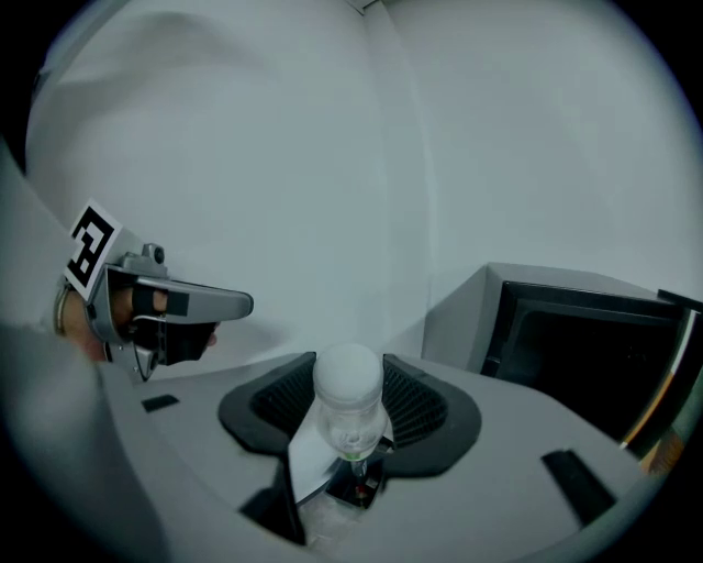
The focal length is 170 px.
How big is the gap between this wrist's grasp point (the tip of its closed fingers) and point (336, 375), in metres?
0.025

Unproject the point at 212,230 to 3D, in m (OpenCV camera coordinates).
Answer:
(-0.226, -0.076, 0.219)

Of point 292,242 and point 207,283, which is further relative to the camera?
point 292,242

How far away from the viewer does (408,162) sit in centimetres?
47.3

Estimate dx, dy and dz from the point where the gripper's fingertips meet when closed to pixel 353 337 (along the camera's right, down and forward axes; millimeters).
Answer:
(13, 134, 393)

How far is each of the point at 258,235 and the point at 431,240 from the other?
47.9 centimetres

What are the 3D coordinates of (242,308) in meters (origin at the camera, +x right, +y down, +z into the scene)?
(-0.105, 0.030, 0.142)

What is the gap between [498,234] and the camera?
0.385 meters

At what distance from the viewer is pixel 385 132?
496 mm

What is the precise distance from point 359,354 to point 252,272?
270mm

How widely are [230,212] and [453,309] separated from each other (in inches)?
26.13

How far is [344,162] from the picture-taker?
404 mm

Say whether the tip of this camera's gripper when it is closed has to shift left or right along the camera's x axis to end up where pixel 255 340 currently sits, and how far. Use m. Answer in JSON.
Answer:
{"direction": "left", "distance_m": 0.182}

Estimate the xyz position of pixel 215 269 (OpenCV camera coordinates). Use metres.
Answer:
(-0.225, -0.012, 0.231)

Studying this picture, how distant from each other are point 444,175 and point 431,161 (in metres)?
0.064

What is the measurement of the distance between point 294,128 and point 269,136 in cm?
7.2

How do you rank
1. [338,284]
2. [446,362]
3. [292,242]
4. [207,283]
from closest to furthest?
1. [207,283]
2. [292,242]
3. [338,284]
4. [446,362]

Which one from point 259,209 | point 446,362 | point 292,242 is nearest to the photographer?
point 259,209

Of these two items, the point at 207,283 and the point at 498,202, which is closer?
the point at 207,283

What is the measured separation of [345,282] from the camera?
453 millimetres

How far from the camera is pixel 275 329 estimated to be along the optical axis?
319 mm

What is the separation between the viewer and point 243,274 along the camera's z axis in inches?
10.46

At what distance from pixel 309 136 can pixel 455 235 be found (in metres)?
0.501

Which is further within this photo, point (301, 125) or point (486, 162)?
point (486, 162)

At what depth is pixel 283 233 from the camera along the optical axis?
314 mm

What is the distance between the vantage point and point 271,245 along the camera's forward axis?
0.981ft

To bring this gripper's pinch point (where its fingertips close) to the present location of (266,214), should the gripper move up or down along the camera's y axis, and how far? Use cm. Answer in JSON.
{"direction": "up", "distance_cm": 17.0}
